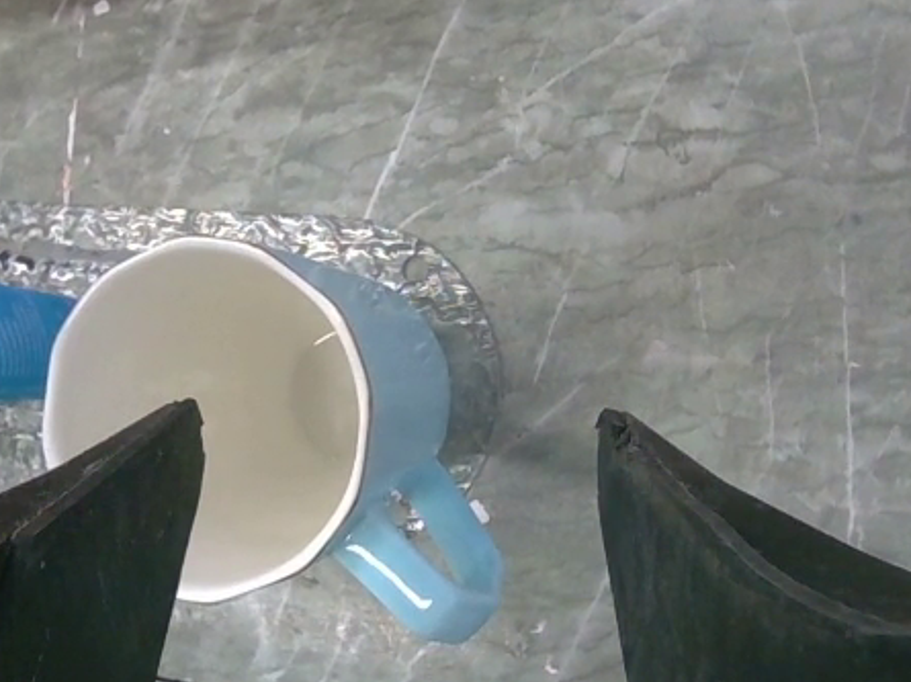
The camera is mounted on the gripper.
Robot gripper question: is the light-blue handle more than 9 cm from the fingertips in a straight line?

No

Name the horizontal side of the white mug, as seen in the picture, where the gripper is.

Right

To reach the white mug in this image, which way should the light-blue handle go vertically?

Up

